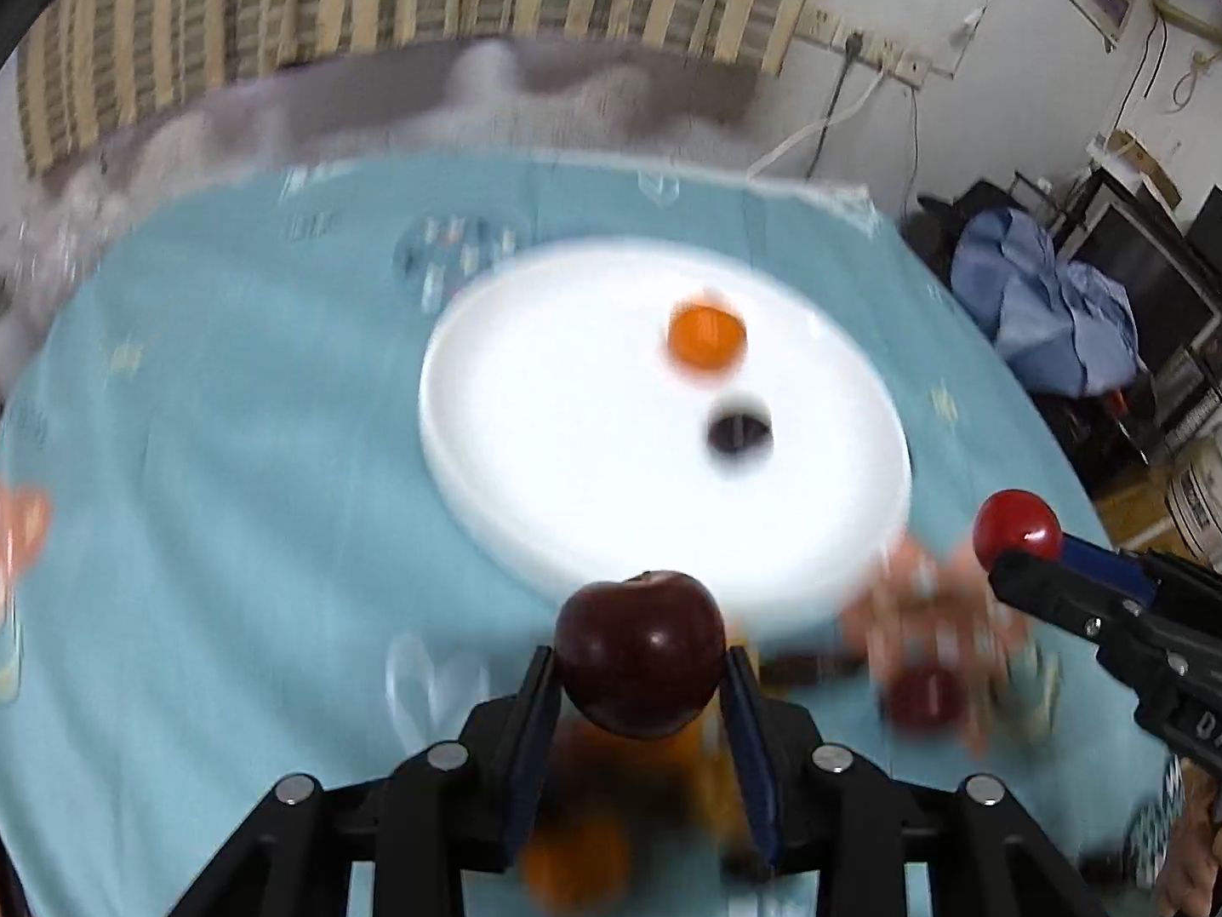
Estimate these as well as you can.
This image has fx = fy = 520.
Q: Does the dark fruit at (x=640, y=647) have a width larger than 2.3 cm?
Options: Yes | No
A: Yes
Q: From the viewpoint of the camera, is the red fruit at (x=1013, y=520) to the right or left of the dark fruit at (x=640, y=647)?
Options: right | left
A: right
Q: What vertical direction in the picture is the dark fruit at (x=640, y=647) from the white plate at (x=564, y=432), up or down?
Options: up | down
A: down
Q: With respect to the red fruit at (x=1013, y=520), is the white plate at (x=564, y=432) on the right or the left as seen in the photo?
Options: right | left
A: left
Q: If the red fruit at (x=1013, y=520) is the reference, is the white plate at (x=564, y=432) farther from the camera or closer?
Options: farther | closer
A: farther
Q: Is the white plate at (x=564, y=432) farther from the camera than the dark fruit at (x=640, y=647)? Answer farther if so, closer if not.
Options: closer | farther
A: farther
